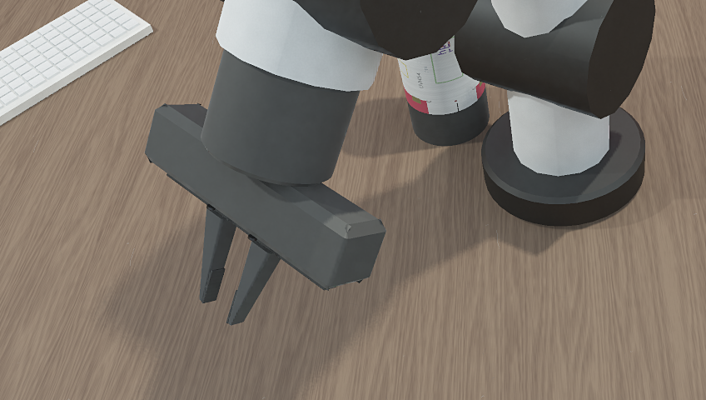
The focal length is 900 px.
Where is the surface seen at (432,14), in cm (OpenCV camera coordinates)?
(3.6, -8.5, 41.1)

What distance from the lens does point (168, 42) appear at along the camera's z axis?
1093 millimetres

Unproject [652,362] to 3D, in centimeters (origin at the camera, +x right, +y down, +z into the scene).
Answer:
(21.8, 11.8, 65.5)

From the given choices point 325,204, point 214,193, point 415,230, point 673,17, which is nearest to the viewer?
point 325,204

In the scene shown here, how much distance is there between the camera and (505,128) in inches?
31.85

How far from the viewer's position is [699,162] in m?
0.779

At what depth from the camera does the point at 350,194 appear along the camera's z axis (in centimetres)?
84.3

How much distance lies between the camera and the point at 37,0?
1.240 meters

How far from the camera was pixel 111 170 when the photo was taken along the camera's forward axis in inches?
37.18

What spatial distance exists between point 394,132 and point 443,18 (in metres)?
0.472

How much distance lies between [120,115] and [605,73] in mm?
567

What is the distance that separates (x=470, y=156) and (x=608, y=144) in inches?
5.33

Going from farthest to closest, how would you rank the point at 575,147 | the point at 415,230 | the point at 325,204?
the point at 415,230, the point at 575,147, the point at 325,204

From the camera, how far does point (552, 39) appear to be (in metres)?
0.646

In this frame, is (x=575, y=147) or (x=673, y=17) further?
(x=673, y=17)

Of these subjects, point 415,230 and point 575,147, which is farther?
point 415,230

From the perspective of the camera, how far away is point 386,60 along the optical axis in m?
0.976

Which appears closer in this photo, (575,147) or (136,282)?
(575,147)

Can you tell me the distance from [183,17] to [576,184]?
0.591 m

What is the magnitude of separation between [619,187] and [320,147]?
15.00 inches

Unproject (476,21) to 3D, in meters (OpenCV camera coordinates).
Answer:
(0.094, -0.135, 0.683)

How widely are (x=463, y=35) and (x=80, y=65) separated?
561 millimetres

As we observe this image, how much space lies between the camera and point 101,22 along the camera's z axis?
1.127m
